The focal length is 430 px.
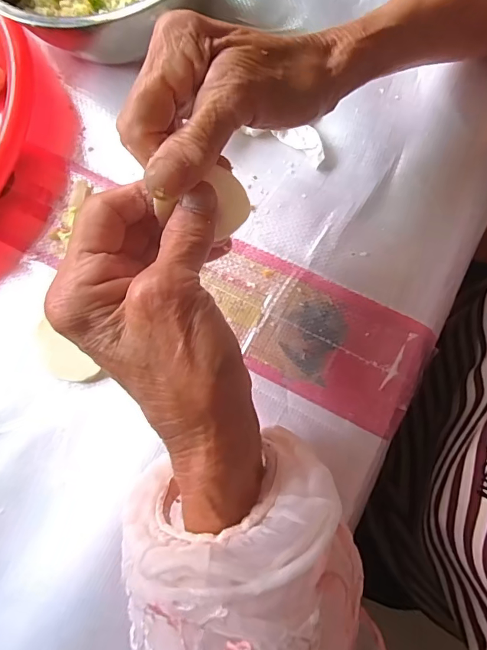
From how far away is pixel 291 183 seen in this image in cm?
29.3

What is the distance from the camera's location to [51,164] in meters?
0.320

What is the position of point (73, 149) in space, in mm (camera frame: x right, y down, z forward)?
(-126, -134, 319)

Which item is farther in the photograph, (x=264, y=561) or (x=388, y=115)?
(x=388, y=115)

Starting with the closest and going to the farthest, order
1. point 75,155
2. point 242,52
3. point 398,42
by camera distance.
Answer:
1. point 242,52
2. point 398,42
3. point 75,155

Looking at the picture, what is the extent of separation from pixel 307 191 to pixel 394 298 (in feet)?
0.310

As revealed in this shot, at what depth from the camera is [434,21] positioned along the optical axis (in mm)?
206

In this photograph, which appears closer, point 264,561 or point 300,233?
point 264,561

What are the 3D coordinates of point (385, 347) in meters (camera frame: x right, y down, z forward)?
(0.090, 0.011, 0.270)

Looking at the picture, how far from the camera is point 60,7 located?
282 mm

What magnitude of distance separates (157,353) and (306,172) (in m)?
0.188

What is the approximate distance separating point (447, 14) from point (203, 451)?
254 millimetres

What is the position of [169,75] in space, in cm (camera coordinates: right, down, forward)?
(-2.9, -10.1, 16.4)

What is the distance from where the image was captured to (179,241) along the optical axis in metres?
0.178

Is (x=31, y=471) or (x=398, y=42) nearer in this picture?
(x=398, y=42)

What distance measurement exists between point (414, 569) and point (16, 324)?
1.274ft

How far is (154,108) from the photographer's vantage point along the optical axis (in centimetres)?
17.1

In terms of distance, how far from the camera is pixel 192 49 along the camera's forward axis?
160 mm

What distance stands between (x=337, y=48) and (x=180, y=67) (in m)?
0.081

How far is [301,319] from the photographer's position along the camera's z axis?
278 millimetres

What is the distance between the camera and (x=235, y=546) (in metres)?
0.173

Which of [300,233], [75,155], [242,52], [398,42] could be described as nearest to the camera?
[242,52]

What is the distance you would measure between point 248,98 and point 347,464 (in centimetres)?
21.1
